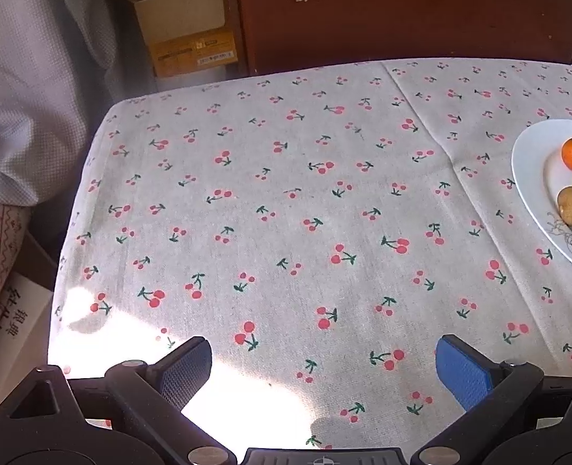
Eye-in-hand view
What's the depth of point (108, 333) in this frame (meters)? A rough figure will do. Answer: 0.22 m
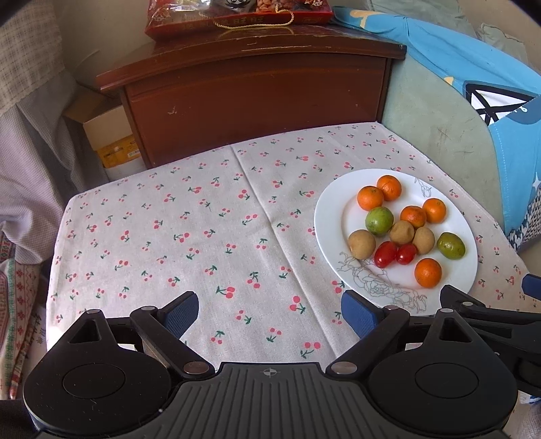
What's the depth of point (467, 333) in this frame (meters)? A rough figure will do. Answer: 0.06 m
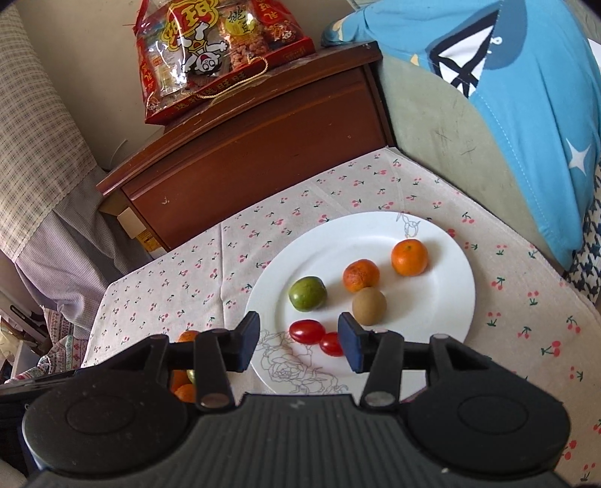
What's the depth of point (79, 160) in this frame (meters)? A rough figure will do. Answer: 0.53 m
